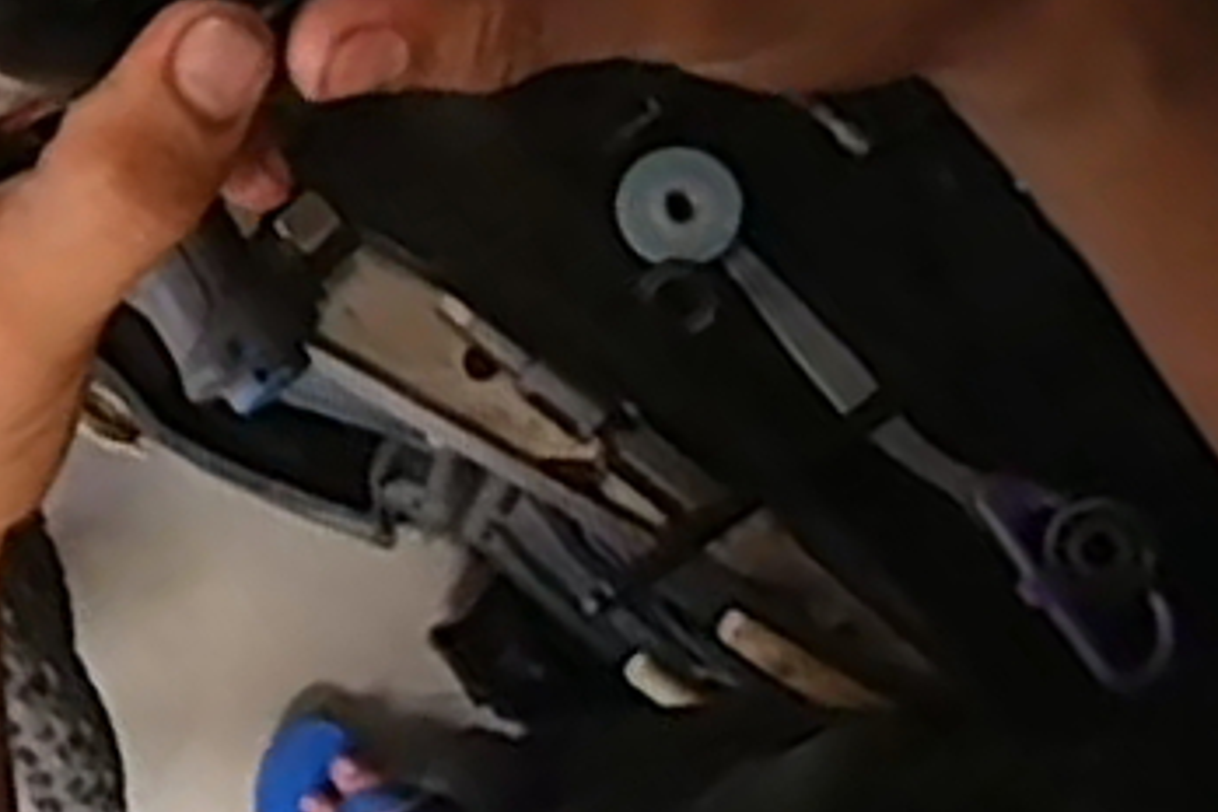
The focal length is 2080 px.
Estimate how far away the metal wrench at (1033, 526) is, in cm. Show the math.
Edge pixels: (636, 157), (1174, 649)
Real span across the view ≈ 21.6 cm
Span in pixels = √((1174 - 636)² + (649 - 157)²) = 729 px
Depth = focal length · real span / span in pixels = 2080 · 21.6 / 729 = 61.6 cm
